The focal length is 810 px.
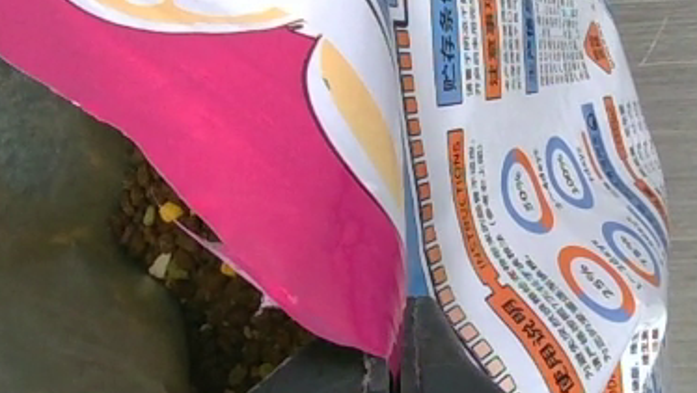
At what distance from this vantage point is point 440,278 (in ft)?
0.42

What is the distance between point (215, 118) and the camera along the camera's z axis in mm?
109

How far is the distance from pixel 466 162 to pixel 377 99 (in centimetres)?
2.9

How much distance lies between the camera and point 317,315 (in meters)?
0.10

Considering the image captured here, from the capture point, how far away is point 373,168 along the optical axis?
0.375 feet

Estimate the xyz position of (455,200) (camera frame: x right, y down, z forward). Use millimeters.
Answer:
(18, 1, 136)

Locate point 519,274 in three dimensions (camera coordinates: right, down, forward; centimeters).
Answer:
(3.1, 1.4, 14.2)

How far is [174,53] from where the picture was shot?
112mm

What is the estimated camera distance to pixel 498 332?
133 millimetres

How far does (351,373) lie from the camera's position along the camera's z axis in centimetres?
10.1

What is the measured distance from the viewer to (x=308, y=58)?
0.12m

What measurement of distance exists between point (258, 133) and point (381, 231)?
21 mm

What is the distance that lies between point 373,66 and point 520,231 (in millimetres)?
47

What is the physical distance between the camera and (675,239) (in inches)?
15.79

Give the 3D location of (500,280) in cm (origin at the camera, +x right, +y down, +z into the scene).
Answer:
(2.7, 1.5, 13.8)

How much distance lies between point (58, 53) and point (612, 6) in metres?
0.35

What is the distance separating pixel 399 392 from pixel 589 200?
0.292 ft

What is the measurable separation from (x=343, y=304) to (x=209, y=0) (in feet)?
0.15
